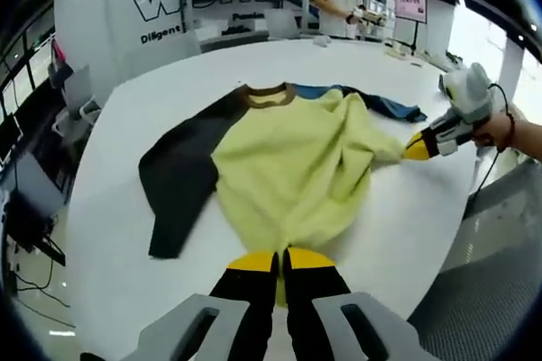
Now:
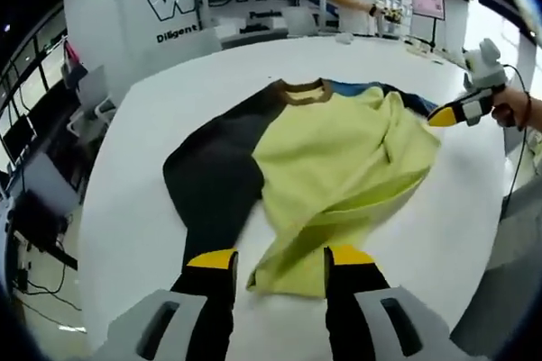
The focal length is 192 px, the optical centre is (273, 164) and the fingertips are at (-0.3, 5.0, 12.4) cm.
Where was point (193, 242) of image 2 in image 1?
[159, 236]
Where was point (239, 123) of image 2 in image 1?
[204, 126]
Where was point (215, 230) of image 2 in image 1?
[178, 222]
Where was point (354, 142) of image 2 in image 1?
[306, 142]
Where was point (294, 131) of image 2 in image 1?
[253, 133]
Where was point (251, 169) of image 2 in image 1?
[209, 167]
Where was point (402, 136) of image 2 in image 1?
[357, 136]
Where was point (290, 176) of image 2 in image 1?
[244, 174]
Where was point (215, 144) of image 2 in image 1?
[182, 146]
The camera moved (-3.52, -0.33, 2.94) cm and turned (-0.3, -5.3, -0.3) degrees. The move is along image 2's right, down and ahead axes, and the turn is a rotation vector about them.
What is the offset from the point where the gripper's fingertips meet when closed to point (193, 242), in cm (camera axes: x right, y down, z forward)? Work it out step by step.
Same point in image 1: (159, 236)
Lens distortion: too large to triangulate
Depth ≈ 16.7 cm
Right of the camera ≈ -8.0 cm
Down from the camera ≈ 7.7 cm
From the fingertips = (right, down, depth) - fingertips = (-8.0, 7.7, 16.7) - (-0.3, 5.0, 12.4) = (-7.7, 2.7, 4.3) cm
Would closing now pinch that exact spot? no
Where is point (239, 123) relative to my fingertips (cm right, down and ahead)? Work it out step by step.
Same point in image 1: (204, 126)
Lens distortion: too large to triangulate
Depth ≈ 30.1 cm
Right of the camera ≈ -5.6 cm
Down from the camera ≈ -6.6 cm
From the fingertips = (right, down, depth) - fingertips = (-5.6, -6.6, 30.1) - (-0.3, 5.0, 12.4) = (-5.3, -11.6, 17.7) cm
Would closing now pinch that exact spot? no
